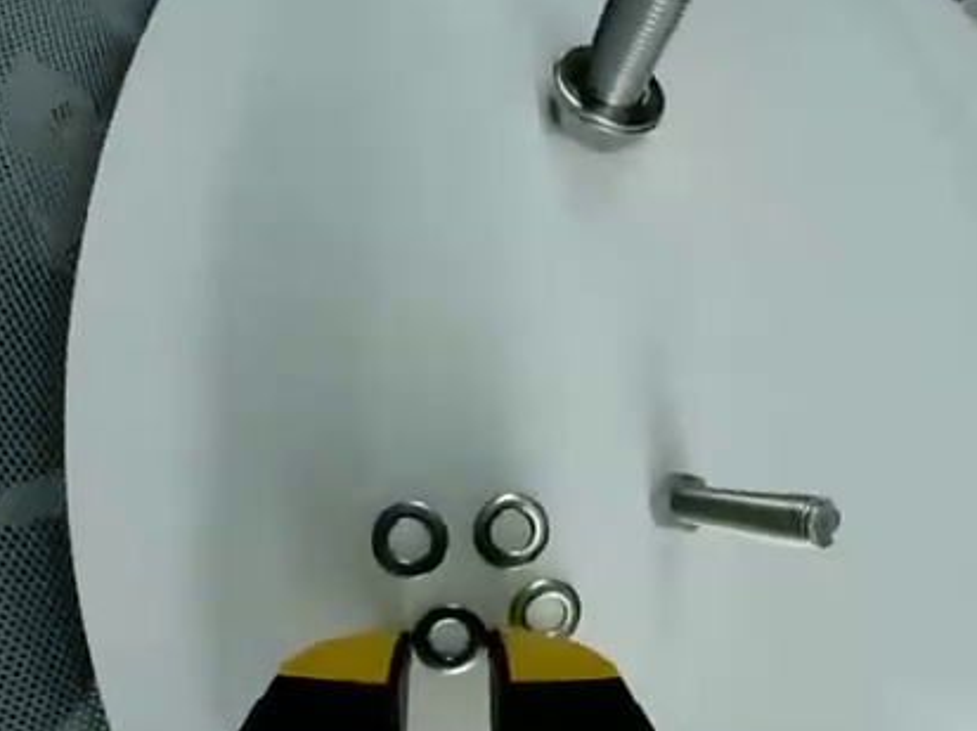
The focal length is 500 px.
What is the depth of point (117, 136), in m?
0.141
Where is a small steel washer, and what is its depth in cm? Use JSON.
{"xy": [403, 512], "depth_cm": 12.6}
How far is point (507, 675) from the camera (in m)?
0.086
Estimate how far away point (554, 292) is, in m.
0.133
